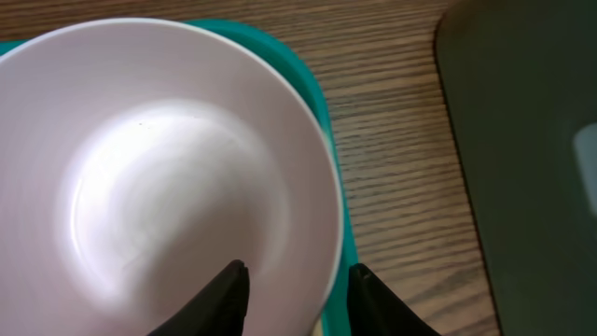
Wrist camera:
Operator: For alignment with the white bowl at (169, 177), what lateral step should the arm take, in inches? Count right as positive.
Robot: -2.2
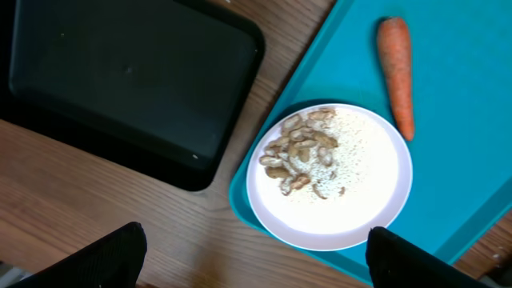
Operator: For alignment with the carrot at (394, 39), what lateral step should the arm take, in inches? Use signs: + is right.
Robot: 5.0
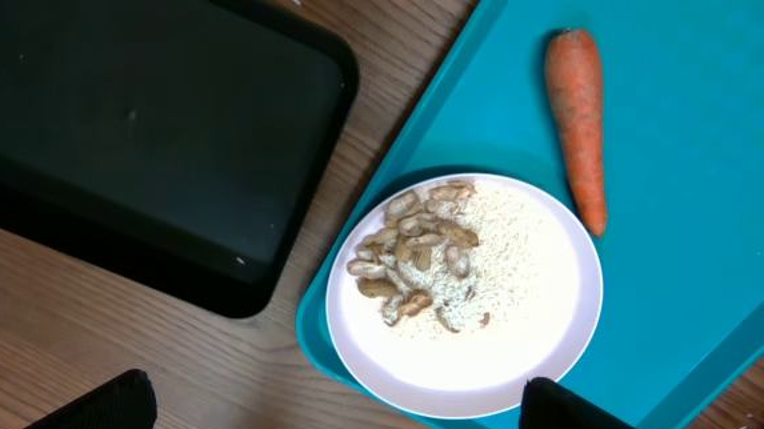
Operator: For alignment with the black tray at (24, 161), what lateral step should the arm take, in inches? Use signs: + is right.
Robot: -8.5
